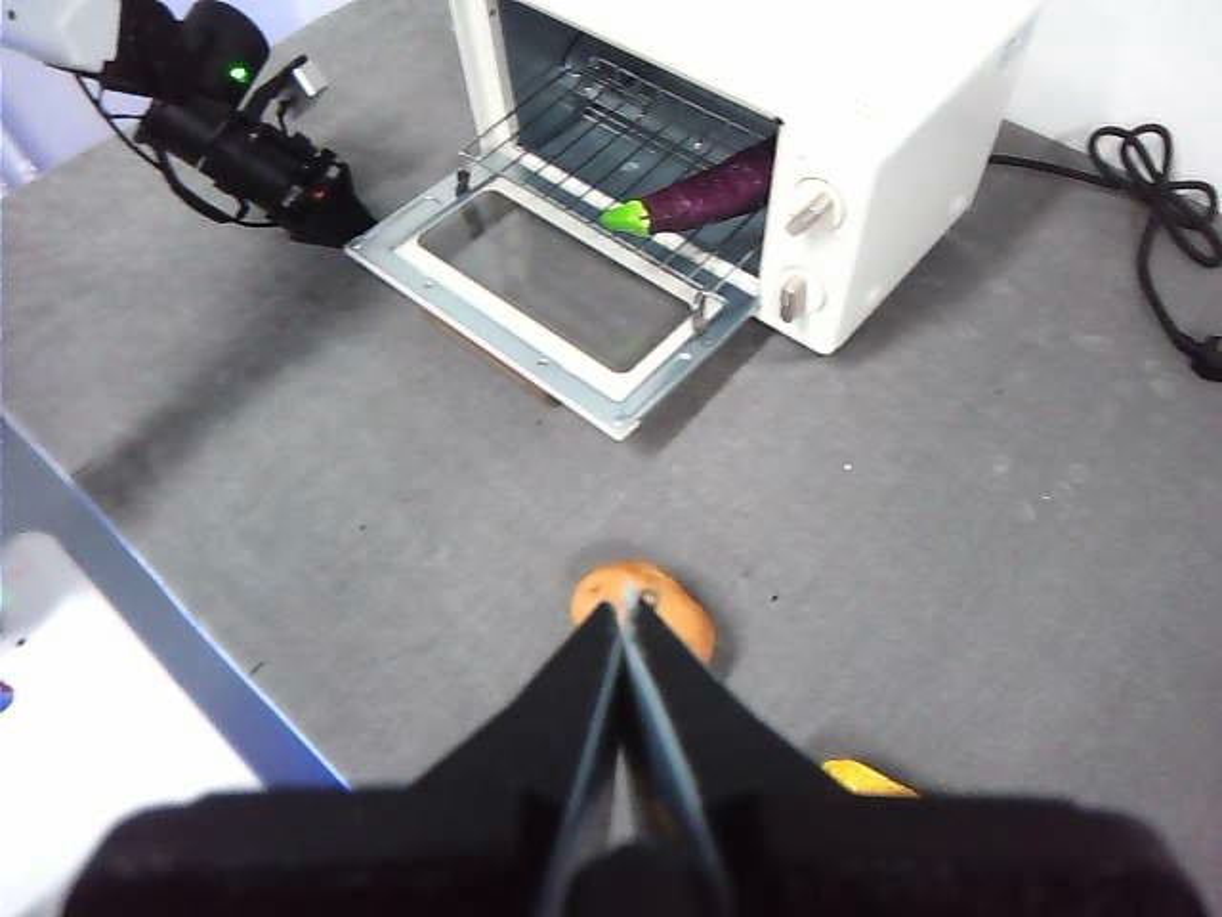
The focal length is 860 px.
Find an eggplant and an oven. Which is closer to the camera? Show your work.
Eggplant: pixel (709, 193), depth ≈ 59.9 cm
Oven: pixel (915, 96), depth ≈ 50.1 cm
Comparison: 50.1 < 59.9
Closer to the camera: oven
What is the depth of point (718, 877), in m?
0.070
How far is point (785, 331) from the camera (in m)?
0.638
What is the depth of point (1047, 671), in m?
0.526
